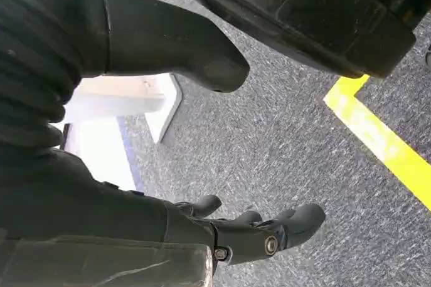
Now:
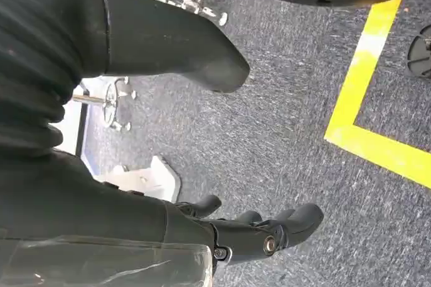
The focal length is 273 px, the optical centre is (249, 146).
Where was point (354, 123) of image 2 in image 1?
[355, 95]
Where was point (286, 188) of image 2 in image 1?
[275, 134]
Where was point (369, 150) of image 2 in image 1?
[359, 125]
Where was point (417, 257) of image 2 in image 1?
[361, 226]
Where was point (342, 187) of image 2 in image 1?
[323, 150]
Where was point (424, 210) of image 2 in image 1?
[382, 192]
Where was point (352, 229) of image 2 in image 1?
[318, 187]
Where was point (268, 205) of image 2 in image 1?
[255, 144]
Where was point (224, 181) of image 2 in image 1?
[222, 109]
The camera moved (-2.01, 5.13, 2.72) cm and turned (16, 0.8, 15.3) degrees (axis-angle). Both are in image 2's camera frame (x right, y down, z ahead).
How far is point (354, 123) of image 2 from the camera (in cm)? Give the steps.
Same point in image 1: (355, 95)
Lens distortion: small
Corrected for the turn = (355, 95) rotated by (-16, -0.8, -15.3) degrees = (341, 146)
Parallax in y = 146 - 123 = 23 px
Pixels from centre = 146 - 146 = 0 px
Depth = (focal length * move down - pixels from centre * move ahead) / parallax = (273 * 5.13 - 0 * 2.72) / 23 = (1400.49 - 0) / 23 = 1400.49 / 23 = 60.9 cm
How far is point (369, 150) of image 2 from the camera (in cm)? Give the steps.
Same point in image 1: (359, 125)
Lens distortion: small
Corrected for the turn = (359, 125) rotated by (-16, -0.8, -15.3) degrees = (356, 173)
Parallax in y = 173 - 150 = 23 px
Pixels from centre = 173 - 146 = 27 px
Depth = (focal length * move down - pixels from centre * move ahead) / parallax = (273 * 5.13 - 27 * 2.72) / 23 = (1400.49 - 73.44) / 23 = 1327.05 / 23 = 57.7 cm
